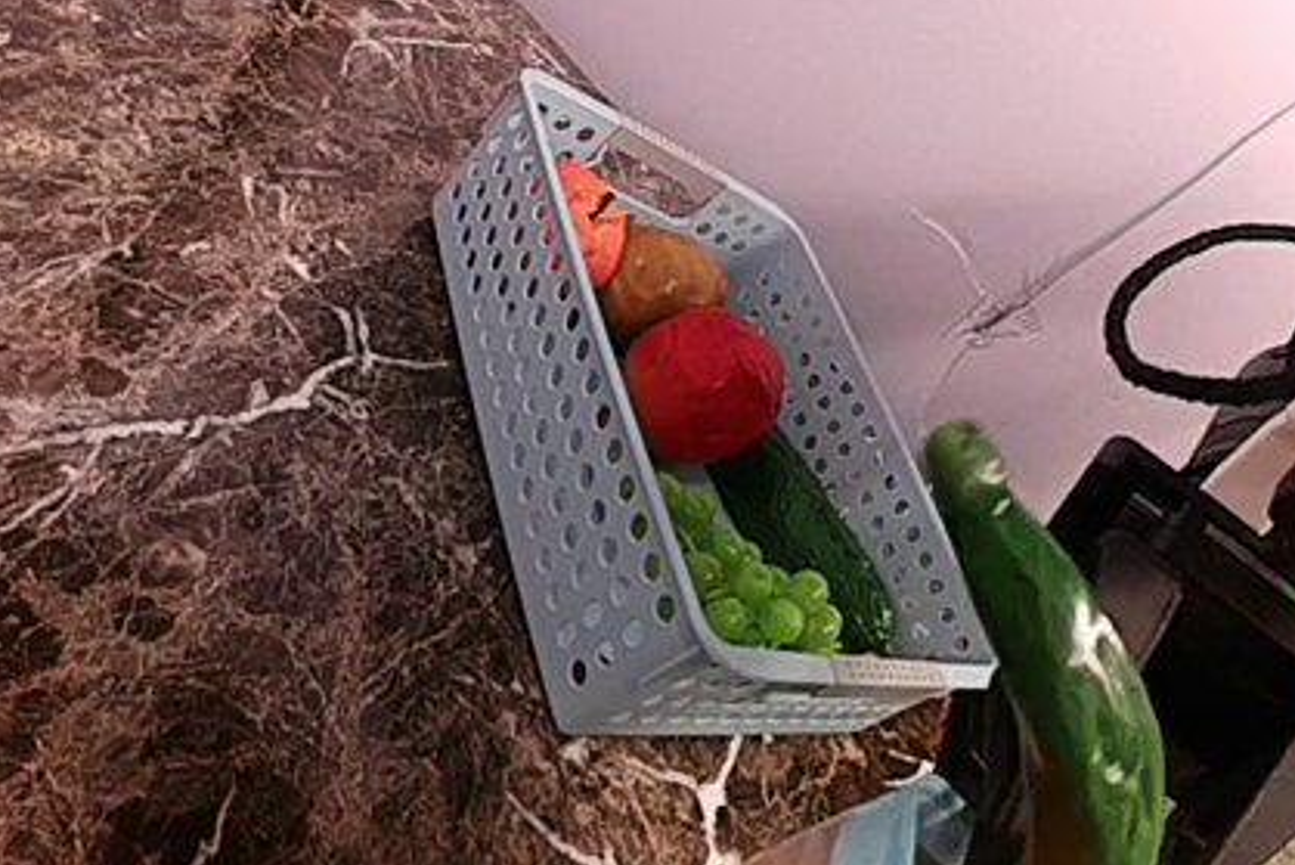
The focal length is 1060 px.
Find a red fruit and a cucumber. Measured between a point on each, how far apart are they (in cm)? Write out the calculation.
Red fruit: pixel (704, 376), depth ≈ 45.7 cm
Cucumber: pixel (782, 510), depth ≈ 50.4 cm
Gap in the image plane ≈ 6.5 cm
Depth gap = 50.4 - 45.7 = 4.7 cm
Straight-line distance = sqrt(gap in the image plane^2 + depth gap^2) = sqrt(6.5^2 + 4.7^2) = 8.0 cm
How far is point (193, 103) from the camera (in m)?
0.376
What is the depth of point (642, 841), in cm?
37.1
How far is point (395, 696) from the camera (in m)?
0.323
